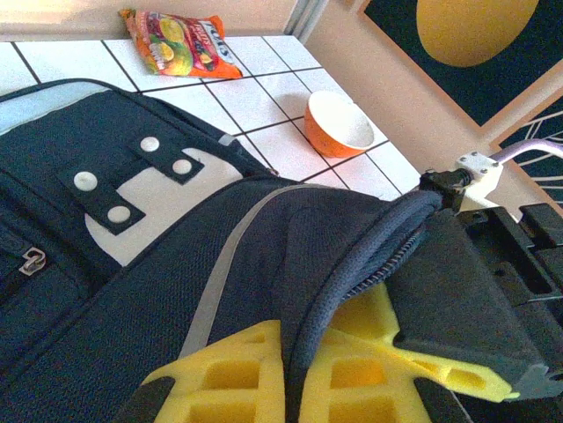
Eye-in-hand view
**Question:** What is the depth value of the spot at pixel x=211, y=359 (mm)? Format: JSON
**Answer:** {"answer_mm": 71}

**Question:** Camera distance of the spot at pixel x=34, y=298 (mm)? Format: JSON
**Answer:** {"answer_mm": 197}

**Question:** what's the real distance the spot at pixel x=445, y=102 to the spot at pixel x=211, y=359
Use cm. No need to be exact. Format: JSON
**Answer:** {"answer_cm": 67}

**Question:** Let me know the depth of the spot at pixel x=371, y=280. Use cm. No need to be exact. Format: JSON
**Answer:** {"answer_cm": 8}

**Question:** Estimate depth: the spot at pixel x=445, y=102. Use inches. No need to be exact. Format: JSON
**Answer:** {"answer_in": 24}

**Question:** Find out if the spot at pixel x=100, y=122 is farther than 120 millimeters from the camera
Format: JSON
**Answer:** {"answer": true}

